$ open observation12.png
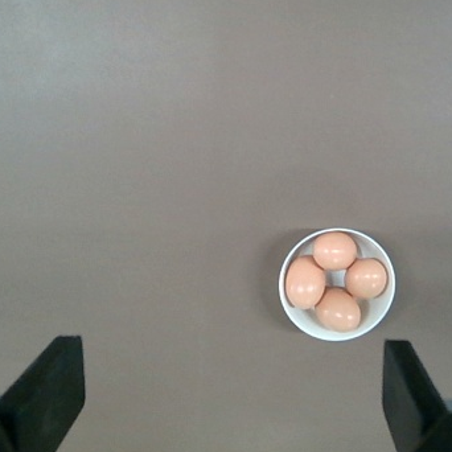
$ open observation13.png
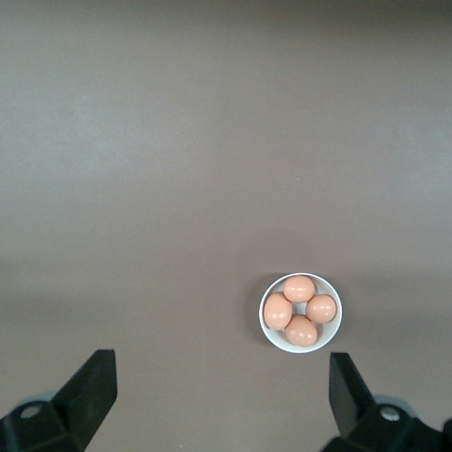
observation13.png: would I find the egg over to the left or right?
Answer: right
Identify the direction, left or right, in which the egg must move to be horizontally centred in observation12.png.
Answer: left
